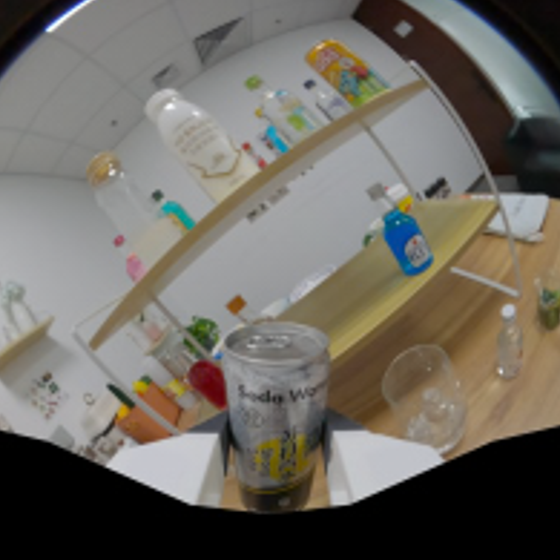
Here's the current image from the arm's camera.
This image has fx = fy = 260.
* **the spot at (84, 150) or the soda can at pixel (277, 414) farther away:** the spot at (84, 150)
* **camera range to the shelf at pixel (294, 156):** 0.2 m
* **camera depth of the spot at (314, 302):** 0.4 m
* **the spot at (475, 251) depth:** 0.4 m
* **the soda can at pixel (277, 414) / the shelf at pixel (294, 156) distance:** 0.2 m
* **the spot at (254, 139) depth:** 1.8 m
